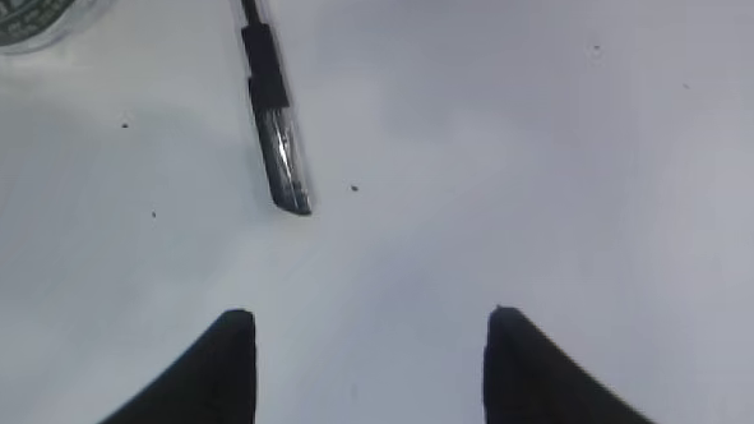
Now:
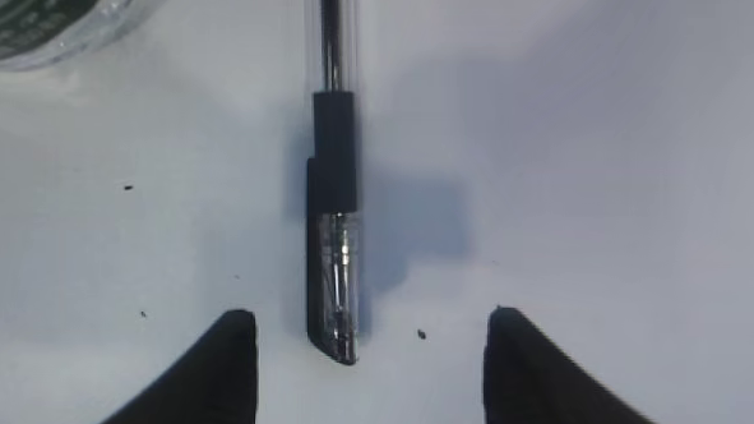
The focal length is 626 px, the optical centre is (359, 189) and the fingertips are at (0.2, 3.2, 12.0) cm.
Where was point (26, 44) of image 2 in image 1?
[44, 22]
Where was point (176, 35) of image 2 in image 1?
[136, 11]
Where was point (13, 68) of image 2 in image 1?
[31, 48]
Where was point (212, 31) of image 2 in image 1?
[161, 3]
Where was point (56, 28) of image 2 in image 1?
[60, 10]
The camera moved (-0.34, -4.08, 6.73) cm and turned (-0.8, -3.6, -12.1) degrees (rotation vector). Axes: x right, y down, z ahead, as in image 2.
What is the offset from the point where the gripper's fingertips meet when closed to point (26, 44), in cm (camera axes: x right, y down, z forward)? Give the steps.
Same point in image 1: (44, 22)
Lens distortion: small
Without the rotation = (44, 22) rotated by (0.8, 3.6, 12.1) degrees = (132, -40)
Parallax in x = 132 − 26 = 106 px
Pixels from centre = 132 − 359 = -227 px
Depth = (focal length × move right − pixels from centre × move ahead) / parallax = (626 × (-0.34) − (-227) × 6.73) / 106 = (-212.84 − (-1527.71)) / 106 = 1314.87 / 106 = 12.4 cm
Right of the camera = (x − centre x) × depth / focal length = (26 − 359) × 12.4 / 626 = -6.6 cm
Down from the camera = (y − centre y) × depth / focal length = (44 − 189) × 12.4 / 626 = -2.9 cm
Offset = (right, down, depth) − fingertips = (-6.6, -2.9, 12.4) − (0.2, 3.2, 12.0) = (-6.8, -6.1, 0.4) cm
Between the fingers? no
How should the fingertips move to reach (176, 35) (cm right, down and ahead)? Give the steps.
Same point in image 1: (136, 11)
Lens distortion: small
Without the rotation = (136, 11) rotated by (0.8, 3.6, 12.1) degrees = (220, -33)
Parallax in y = -33 − 35 = -68 px
Pixels from centre = -33 − 189 = -222 px
Depth = (focal length × move down − pixels from centre × move ahead) / parallax = (626 × (-4.08) − (-222) × 6.73) / (-68) = (-2554.08 − (-1494.06)) / (-68) = -1060.02 / (-68) = 15.6 cm
Right of the camera = (x − centre x) × depth / focal length = (176 − 359) × 15.6 / 626 = -4.6 cm
Down from the camera = (y − centre y) × depth / focal length = (35 − 189) × 15.6 / 626 = -3.8 cm
Offset = (right, down, depth) − fingertips = (-4.6, -3.8, 15.6) − (0.2, 3.2, 12.0) = (-4.8, -7.0, 3.6) cm
Between the fingers? no
